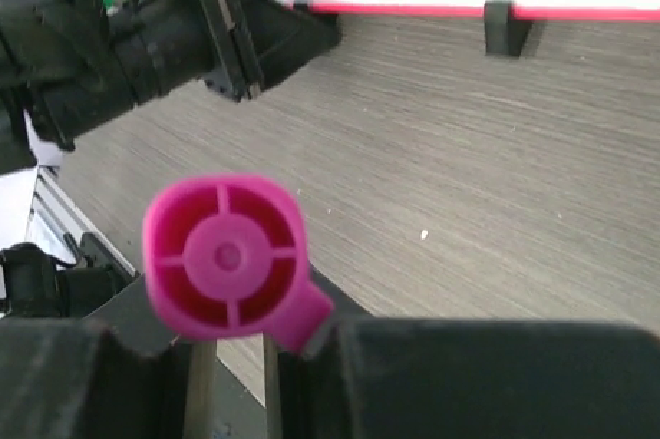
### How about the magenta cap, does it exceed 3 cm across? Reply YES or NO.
NO

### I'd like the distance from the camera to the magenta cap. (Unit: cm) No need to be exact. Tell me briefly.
Roughly 6 cm.

